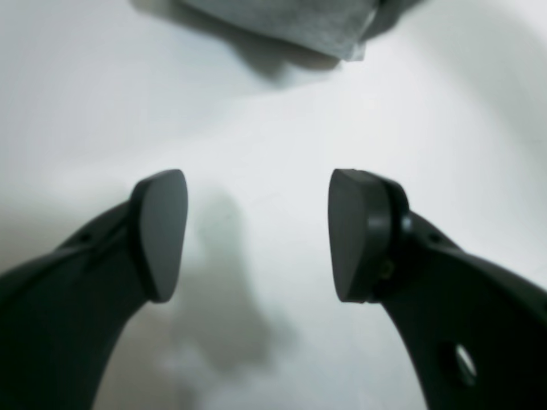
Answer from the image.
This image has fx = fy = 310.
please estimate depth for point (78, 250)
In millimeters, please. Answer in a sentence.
From where the picture was taken, point (78, 250) is about 68mm away.
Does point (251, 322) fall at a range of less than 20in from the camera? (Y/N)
Y
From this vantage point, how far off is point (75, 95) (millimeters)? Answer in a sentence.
From where the picture was taken, point (75, 95) is about 222mm away.
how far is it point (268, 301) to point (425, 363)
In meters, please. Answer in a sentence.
A string stretched from point (268, 301) to point (425, 363) would measure 0.109m.
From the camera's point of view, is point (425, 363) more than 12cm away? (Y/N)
N
